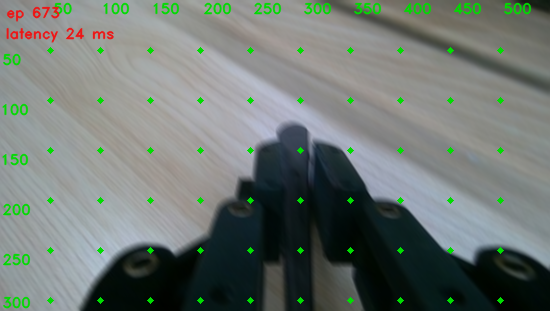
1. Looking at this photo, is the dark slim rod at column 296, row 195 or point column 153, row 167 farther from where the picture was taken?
Point column 153, row 167 is farther.
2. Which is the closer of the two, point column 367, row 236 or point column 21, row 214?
Looks like point column 367, row 236.
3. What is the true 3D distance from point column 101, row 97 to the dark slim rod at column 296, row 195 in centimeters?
Roughly 12.1 cm.
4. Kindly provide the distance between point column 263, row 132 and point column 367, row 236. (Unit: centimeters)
About 7.5 cm.
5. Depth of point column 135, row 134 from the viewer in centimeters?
That's 13.4 cm.
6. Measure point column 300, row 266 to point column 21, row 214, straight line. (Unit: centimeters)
They're about 11.9 cm apart.
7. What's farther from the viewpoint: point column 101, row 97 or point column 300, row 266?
It would be point column 101, row 97.
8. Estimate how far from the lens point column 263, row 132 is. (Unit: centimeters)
12.8 cm or so.
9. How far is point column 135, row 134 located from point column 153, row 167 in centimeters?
roughly 2.3 cm
